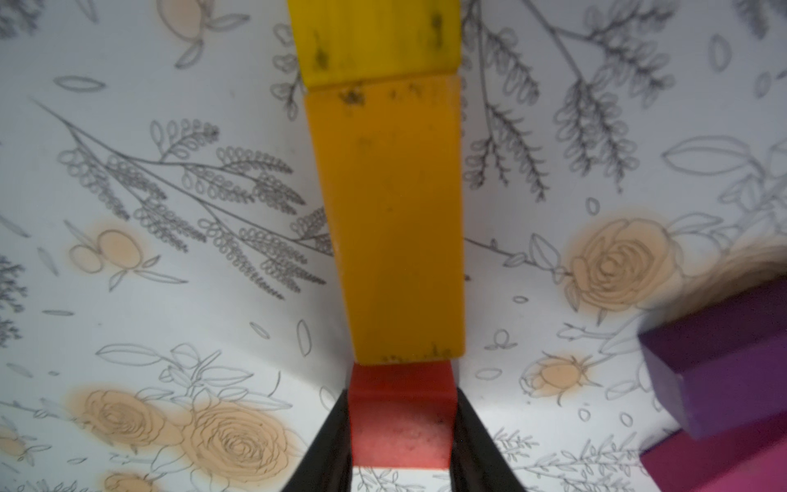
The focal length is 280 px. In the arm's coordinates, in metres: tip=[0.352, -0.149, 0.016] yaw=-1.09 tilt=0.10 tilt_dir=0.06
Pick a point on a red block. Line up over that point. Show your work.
Red block: pixel (400, 426)
Going straight down, the gripper lands at: (398, 401)
Gap right in the image ≈ 0.000 m
Gap up in the image ≈ 0.007 m, ignoring height (the point only appears below the landing spot because of the viewpoint)
Image right, in the arm's axes = (cos(yaw), sin(yaw)) = (cos(-1.09), sin(-1.09)) = (0.462, -0.887)
Image up, in the arm's axes = (-sin(yaw), cos(yaw)) = (0.887, 0.462)
Move = gap right × image right + gap up × image up = 0.000 × (0.462, -0.887) + 0.007 × (0.887, 0.462) = (0.006, 0.003) m
New position = tip + move = (0.352, -0.149) + (0.006, 0.003) = (0.358, -0.146) m
Length of the move = √(0.006² + 0.003²) = 0.007 m
Lined up before moving (within 0.02 m)? 0.007 < 0.02, so yes
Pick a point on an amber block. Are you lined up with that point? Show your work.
Amber block: pixel (396, 222)
Going straight down, the gripper lands at: (398, 401)
Gap right in the image ≈ 0.000 m
Gap up in the image ≈ 0.064 m
Image right, in the arm's axes = (cos(yaw), sin(yaw)) = (cos(-1.09), sin(-1.09)) = (0.462, -0.887)
Image up, in the arm's axes = (-sin(yaw), cos(yaw)) = (0.887, 0.462)
Move = gap right × image right + gap up × image up = 0.000 × (0.462, -0.887) + 0.064 × (0.887, 0.462) = (0.057, 0.030) m
New position = tip + move = (0.352, -0.149) + (0.057, 0.030) = (0.409, -0.119) m
Length of the move = √(0.057² + 0.030²) = 0.064 m
Lined up (within 0.02 m)? 0.064 ≥ 0.02, so no
